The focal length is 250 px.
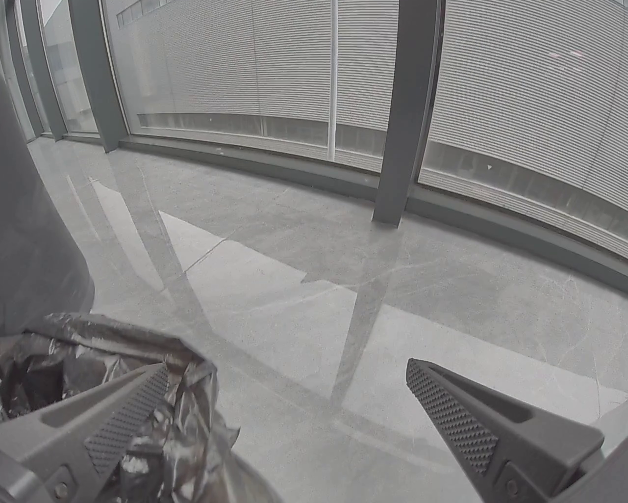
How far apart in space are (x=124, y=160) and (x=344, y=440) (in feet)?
4.306

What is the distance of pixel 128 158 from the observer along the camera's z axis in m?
0.966

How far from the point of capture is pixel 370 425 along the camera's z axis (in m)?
0.272

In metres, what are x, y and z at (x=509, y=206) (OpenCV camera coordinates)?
(0.474, -0.100, 0.532)

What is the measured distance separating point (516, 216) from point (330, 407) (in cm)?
57.2

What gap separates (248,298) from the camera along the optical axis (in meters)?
0.413

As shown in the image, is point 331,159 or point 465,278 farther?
point 331,159

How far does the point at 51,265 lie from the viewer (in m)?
0.263

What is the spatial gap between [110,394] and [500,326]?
19.18 inches

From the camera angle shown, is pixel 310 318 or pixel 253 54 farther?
pixel 253 54

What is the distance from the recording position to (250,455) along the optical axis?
0.792 ft

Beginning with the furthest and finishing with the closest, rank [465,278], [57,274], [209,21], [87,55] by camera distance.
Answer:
[87,55], [209,21], [465,278], [57,274]

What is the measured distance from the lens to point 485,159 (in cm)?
53.1

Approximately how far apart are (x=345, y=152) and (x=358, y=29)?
12.91 inches

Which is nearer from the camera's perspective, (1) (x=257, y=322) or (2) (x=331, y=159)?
(1) (x=257, y=322)

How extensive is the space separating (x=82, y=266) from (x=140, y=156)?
876 mm

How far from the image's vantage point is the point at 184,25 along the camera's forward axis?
2.009 feet

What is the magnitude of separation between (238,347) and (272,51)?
2.434 ft

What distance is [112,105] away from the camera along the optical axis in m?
0.949

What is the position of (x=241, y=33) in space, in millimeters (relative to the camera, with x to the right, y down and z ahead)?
(-196, -645, 579)

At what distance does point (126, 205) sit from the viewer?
0.642m

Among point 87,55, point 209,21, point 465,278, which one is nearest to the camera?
point 465,278

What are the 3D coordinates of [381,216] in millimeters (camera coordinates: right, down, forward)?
(153, -79, 572)
